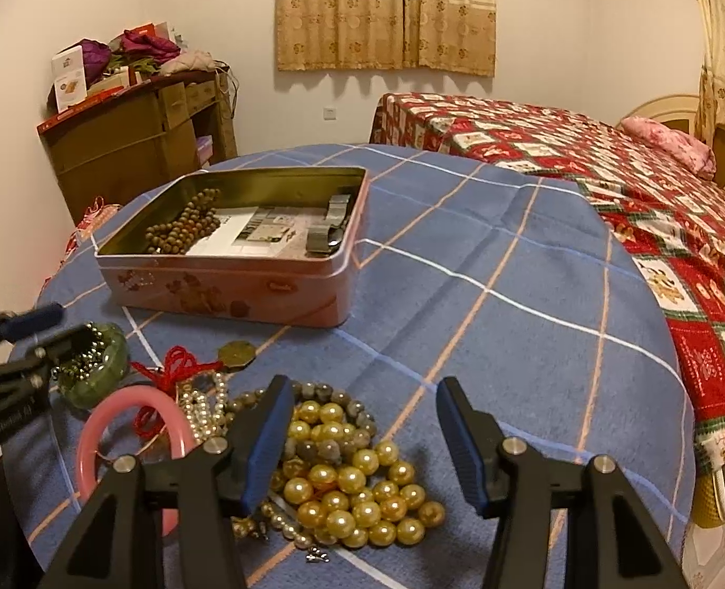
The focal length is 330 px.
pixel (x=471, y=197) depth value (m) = 0.324
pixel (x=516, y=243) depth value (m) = 0.259
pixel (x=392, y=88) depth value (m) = 1.912
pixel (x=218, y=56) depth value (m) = 1.543
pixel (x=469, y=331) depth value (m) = 0.187
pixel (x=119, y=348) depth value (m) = 0.152
